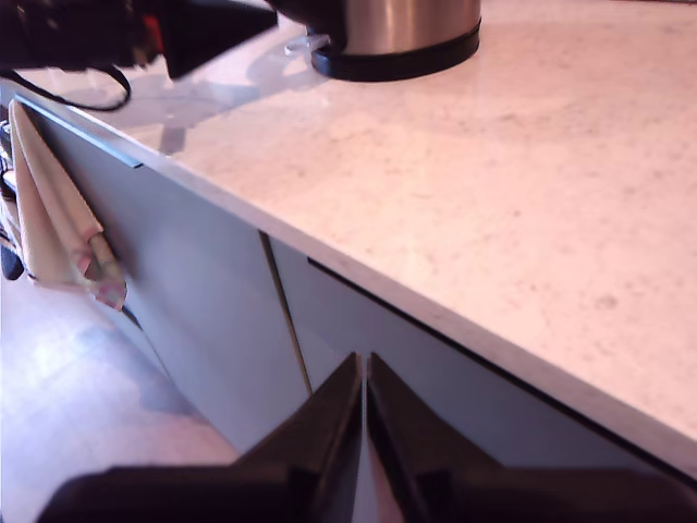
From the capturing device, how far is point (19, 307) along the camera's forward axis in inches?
57.46

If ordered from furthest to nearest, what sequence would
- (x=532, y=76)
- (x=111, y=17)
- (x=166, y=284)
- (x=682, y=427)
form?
(x=166, y=284) → (x=532, y=76) → (x=111, y=17) → (x=682, y=427)

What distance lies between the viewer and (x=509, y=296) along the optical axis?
204 millimetres

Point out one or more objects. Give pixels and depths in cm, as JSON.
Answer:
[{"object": "cloth", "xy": [54, 219], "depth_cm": 67.3}]

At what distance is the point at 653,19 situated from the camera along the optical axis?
0.446 metres

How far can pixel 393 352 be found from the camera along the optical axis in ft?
0.868

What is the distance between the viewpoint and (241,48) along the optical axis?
529 millimetres

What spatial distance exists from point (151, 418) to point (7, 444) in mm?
328

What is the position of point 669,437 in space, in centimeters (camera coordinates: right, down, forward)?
(9.9, 5.5, 15.6)

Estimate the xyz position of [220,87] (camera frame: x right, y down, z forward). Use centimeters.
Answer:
(-12.0, -15.5, 44.3)

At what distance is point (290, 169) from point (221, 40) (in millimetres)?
116

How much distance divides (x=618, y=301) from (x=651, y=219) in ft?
0.201

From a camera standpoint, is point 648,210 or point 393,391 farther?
point 648,210

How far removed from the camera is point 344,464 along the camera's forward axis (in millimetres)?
96

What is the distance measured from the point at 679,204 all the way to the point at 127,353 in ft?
4.187

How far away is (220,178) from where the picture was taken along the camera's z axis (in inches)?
12.39

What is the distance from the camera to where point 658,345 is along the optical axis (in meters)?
0.177

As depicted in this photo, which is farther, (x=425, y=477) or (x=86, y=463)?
(x=86, y=463)
